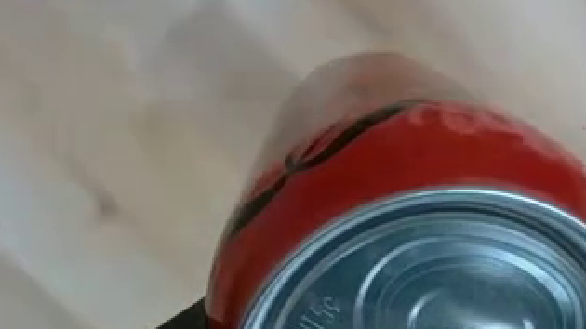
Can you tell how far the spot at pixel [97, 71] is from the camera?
25cm

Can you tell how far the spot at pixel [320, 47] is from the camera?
24cm

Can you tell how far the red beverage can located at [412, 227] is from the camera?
7cm

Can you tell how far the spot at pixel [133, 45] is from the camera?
24cm

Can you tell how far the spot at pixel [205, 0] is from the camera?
24cm

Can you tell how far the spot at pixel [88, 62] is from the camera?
25cm

